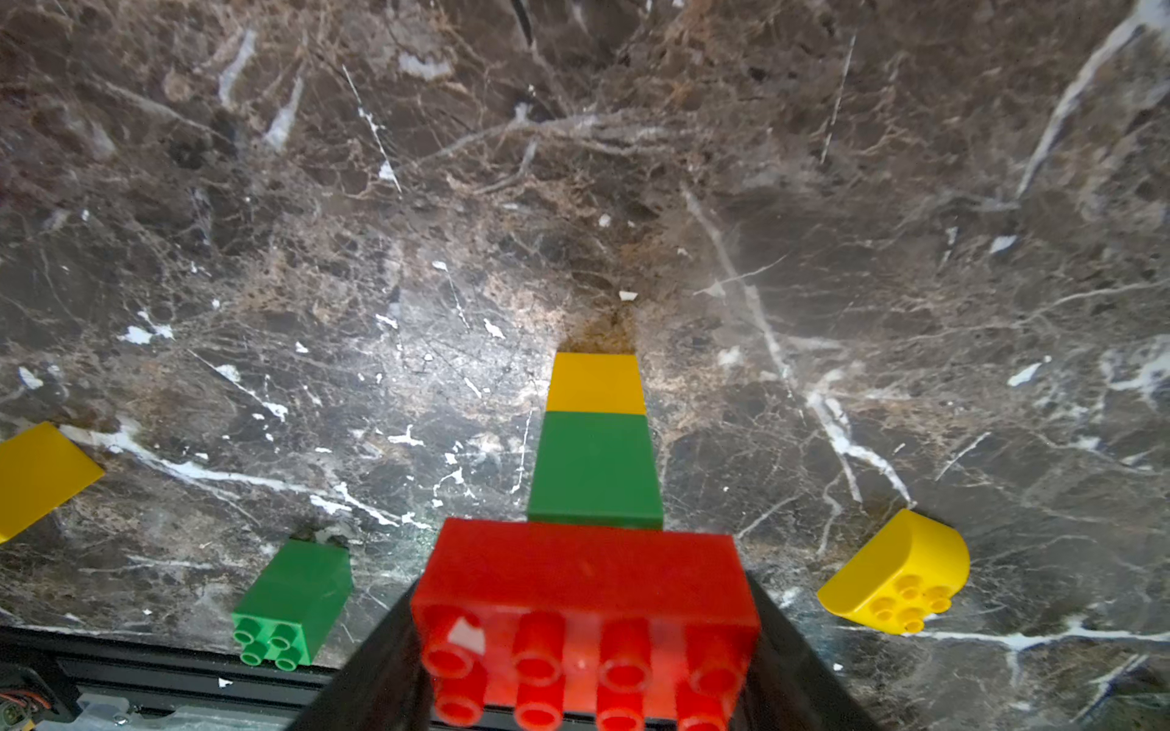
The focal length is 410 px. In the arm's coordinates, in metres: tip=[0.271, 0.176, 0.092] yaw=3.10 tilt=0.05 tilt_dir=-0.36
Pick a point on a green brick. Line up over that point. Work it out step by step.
Green brick: at (595, 476)
Spot straight below the gripper: (586, 597)
Gap right in the picture ~ 0.001 m
Gap up in the picture ~ 0.018 m
Picture right, in the arm's axes = (cos(yaw), sin(yaw)) = (cos(3.10), sin(3.10)) = (-0.999, 0.042)
Picture up, in the arm's axes = (-sin(yaw), cos(yaw)) = (-0.042, -0.999)
Move = gap right * picture right + gap up * picture up = 0.001 * (-0.999, 0.042) + 0.018 * (-0.042, -0.999) = (-0.002, -0.018) m
Target = tip + move = (0.271, 0.176) + (-0.002, -0.018) = (0.269, 0.158) m
Length of the move = sqrt((-0.002)**2 + (-0.018)**2) = 0.018 m
Lined up before the move (within 0.02 m)? 0.018 < 0.02, so yes
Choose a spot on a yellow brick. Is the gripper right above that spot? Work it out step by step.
Yellow brick: at (595, 384)
Spot straight below the gripper: (586, 597)
Gap right in the picture ~ 0.000 m
Gap up in the picture ~ 0.020 m
Picture right, in the arm's axes = (cos(yaw), sin(yaw)) = (cos(3.10), sin(3.10)) = (-0.999, 0.042)
Picture up, in the arm's axes = (-sin(yaw), cos(yaw)) = (-0.042, -0.999)
Move = gap right * picture right + gap up * picture up = 0.000 * (-0.999, 0.042) + 0.020 * (-0.042, -0.999) = (-0.001, -0.020) m
Target = tip + move = (0.271, 0.176) + (-0.001, -0.020) = (0.270, 0.156) m
Length of the move = sqrt((-0.001)**2 + (-0.020)**2) = 0.02002 m
Lined up (within 0.02 m)? 0.02002 >= 0.02, so no
